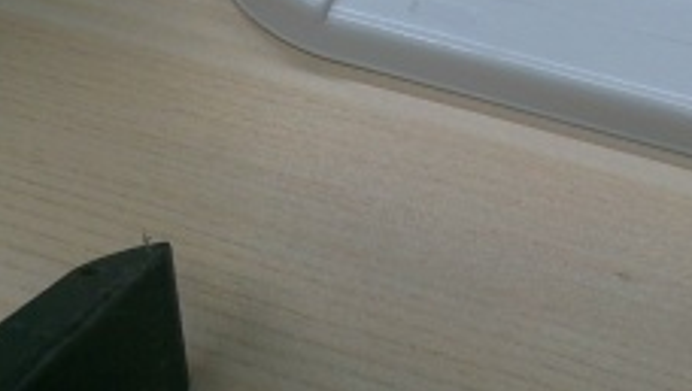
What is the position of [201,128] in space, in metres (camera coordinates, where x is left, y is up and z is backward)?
(0.025, 0.012, -0.123)

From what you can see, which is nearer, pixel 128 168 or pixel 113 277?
pixel 113 277

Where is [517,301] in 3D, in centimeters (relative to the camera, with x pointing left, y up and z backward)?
(-2.7, -1.6, -9.9)

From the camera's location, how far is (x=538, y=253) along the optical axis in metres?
0.103

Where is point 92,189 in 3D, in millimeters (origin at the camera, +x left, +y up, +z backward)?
(42, 1, -119)

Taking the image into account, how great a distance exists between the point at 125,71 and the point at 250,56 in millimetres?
23

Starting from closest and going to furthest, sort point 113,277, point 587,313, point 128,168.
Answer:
point 113,277, point 587,313, point 128,168

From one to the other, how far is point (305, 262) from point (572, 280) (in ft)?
0.140

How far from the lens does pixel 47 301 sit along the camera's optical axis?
2.75 inches

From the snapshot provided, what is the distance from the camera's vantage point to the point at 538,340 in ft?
0.314

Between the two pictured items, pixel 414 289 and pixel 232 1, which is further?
pixel 232 1

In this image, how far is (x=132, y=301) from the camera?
0.073 metres

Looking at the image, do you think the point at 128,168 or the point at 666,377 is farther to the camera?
the point at 128,168

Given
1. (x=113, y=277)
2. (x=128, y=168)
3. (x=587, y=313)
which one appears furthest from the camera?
(x=128, y=168)

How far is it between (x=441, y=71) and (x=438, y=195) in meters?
0.023

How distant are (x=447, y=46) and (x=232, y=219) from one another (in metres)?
0.047

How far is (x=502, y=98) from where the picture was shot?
0.116 meters

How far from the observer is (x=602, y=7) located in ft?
0.383

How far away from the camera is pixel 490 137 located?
115 mm

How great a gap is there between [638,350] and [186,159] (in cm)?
8.1

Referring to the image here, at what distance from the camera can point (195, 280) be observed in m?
0.108

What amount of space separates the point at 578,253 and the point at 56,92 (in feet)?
0.324

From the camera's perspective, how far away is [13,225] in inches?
4.62
